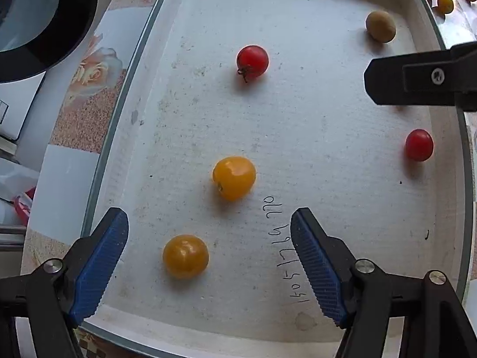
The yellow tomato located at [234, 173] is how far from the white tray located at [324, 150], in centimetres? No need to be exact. About 6 centimetres apart.
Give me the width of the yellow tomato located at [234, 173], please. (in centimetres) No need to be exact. Probably around 2 centimetres.
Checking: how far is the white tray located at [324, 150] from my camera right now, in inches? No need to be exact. About 6 inches.
